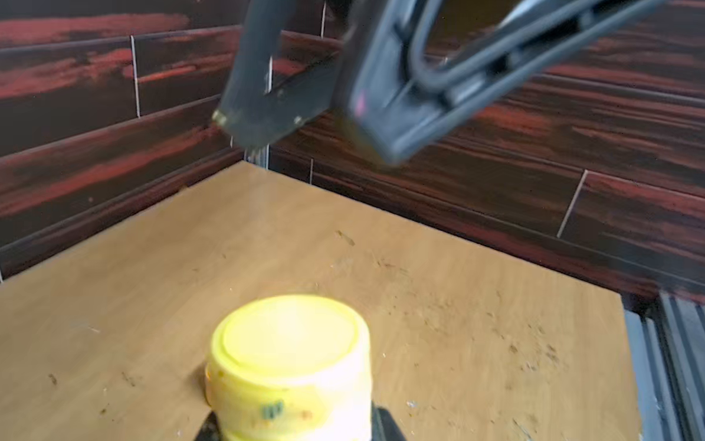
Q1. Would you say the surface at 47,14 or the surface at 645,127 is farther from the camera?
A1. the surface at 645,127

Q2. Would you say the surface at 695,123 or the surface at 652,283 is farther from the camera?
A2. the surface at 652,283

Q3. Would you say the surface at 44,300 or the surface at 595,169 is farther from the camera?
A3. the surface at 595,169

Q4. please estimate depth for the surface at 104,65
A4. 19 in

Q5. Find the real distance, not the image one, between the surface at 595,169 and the surface at 695,123.
A5. 4 in

